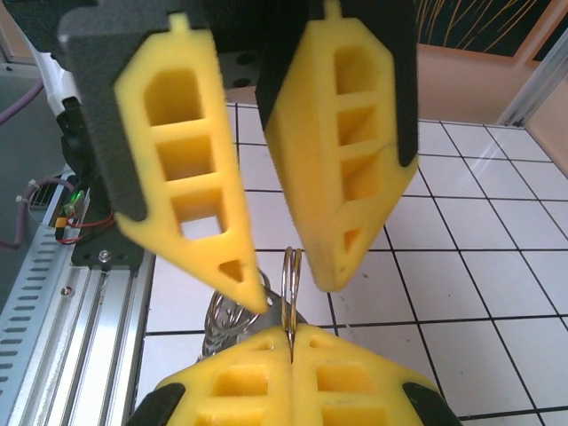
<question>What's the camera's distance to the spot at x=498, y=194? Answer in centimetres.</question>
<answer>Roughly 57.7 centimetres from the viewpoint.</answer>
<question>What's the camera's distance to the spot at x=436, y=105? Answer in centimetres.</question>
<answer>Roughly 74.3 centimetres from the viewpoint.</answer>
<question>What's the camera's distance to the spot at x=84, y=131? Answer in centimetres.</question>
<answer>Roughly 31.9 centimetres from the viewpoint.</answer>
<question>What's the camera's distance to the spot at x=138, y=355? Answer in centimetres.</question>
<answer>Roughly 33.5 centimetres from the viewpoint.</answer>
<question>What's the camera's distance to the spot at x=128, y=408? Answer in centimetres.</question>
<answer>Roughly 30.4 centimetres from the viewpoint.</answer>
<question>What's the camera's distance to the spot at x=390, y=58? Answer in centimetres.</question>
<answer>Roughly 7.9 centimetres from the viewpoint.</answer>
